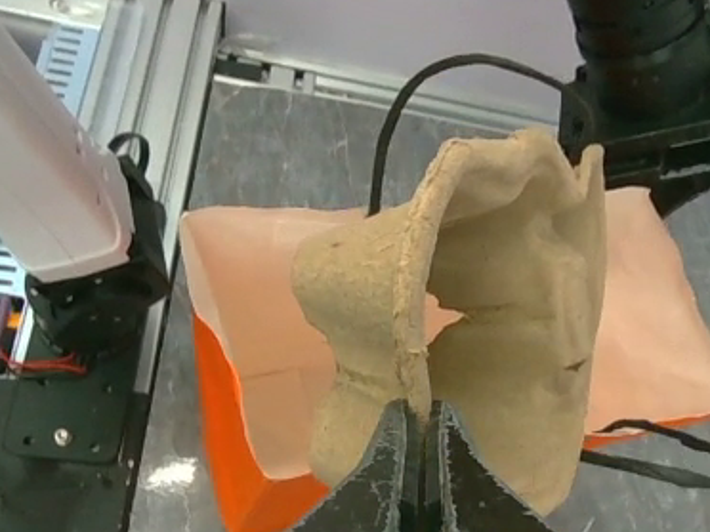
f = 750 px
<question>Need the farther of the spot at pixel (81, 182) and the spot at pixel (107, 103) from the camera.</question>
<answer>The spot at pixel (107, 103).</answer>
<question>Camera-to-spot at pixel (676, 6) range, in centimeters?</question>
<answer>Approximately 30.5 cm.</answer>
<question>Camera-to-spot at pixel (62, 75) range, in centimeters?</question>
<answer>Approximately 62.8 cm.</answer>
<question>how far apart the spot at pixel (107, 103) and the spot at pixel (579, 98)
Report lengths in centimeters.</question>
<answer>Approximately 39.7 cm.</answer>
